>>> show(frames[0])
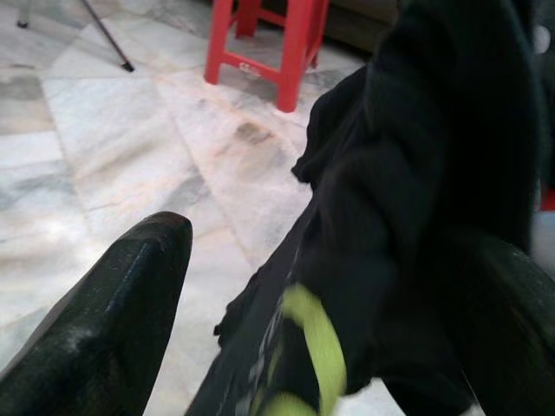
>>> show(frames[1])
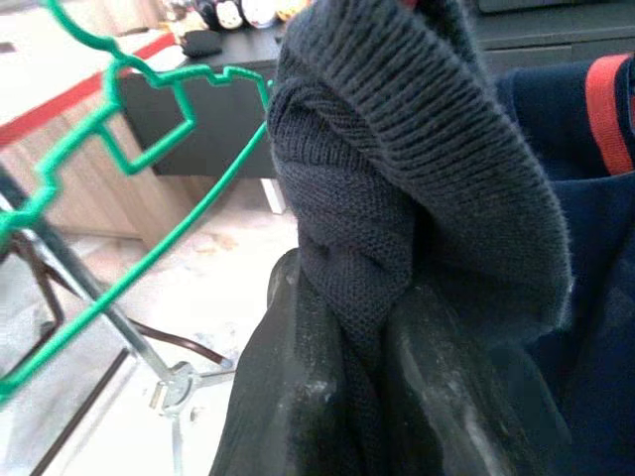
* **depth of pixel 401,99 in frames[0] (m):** 0.085
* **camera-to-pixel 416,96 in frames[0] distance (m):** 0.084
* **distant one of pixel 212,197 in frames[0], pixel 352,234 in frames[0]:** pixel 212,197 in frames[0]
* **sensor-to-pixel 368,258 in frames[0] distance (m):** 0.074
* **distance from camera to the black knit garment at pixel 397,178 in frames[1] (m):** 0.063
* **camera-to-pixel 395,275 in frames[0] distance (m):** 0.077
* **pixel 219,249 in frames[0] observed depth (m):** 0.897
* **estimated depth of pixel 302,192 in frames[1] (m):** 0.068
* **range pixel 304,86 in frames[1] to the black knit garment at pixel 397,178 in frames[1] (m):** 0.021
